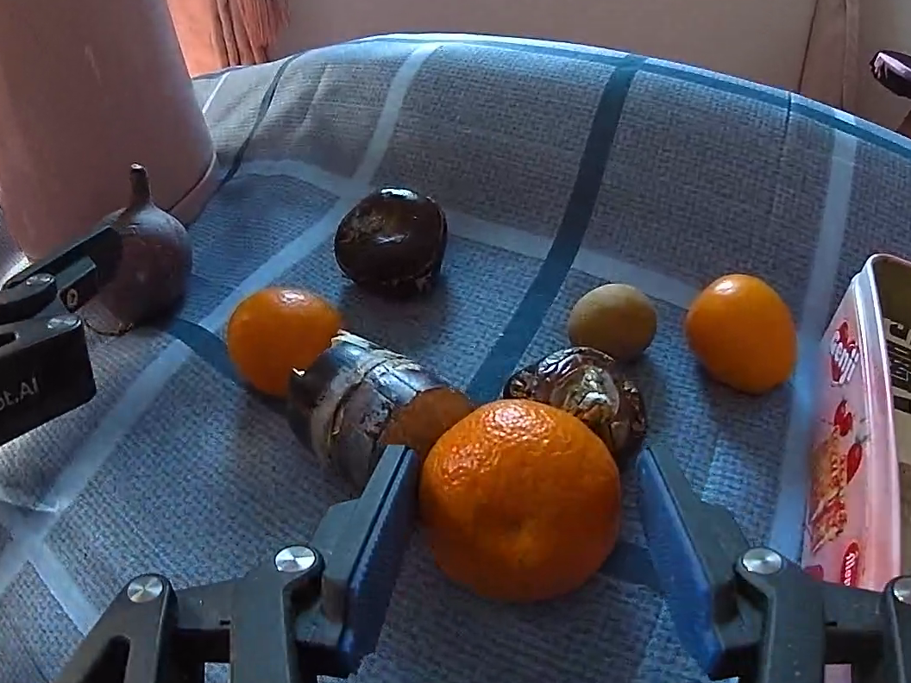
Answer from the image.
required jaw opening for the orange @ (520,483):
4.3 centimetres
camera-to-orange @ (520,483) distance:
10.4 centimetres
